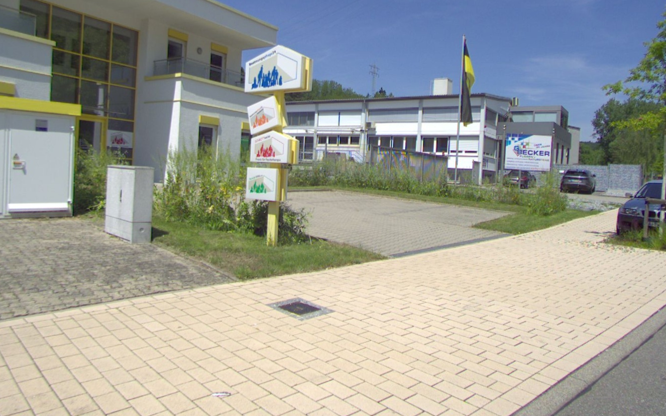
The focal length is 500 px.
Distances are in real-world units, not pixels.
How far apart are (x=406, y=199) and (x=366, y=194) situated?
1.74 metres

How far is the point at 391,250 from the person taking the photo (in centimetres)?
882

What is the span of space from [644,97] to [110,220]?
11.0 m

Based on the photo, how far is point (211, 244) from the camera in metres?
7.49

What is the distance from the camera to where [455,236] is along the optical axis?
425 inches

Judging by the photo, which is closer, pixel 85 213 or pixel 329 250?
pixel 329 250

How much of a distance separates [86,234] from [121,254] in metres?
1.63

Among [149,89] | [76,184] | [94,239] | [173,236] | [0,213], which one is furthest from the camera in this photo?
[149,89]

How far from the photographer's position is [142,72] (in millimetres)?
19471

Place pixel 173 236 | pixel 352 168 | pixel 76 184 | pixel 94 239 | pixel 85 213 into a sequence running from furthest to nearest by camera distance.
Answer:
pixel 352 168, pixel 76 184, pixel 85 213, pixel 173 236, pixel 94 239

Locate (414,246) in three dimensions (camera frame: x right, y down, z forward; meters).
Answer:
(1.48, 0.66, 9.32)

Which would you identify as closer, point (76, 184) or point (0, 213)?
point (0, 213)

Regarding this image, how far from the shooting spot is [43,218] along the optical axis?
8846 millimetres

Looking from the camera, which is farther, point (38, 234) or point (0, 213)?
point (0, 213)

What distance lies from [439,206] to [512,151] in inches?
270

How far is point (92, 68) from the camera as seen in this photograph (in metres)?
21.1

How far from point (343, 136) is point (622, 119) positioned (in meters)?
37.6

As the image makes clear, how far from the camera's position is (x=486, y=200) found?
1922 cm

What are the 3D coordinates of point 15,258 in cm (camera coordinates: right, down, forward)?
(-402, 62, 606)

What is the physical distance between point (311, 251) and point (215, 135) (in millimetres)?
13756

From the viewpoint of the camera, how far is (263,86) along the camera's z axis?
26.0 ft

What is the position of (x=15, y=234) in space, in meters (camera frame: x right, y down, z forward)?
(-4.86, 0.40, 7.32)

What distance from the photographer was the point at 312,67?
301 inches
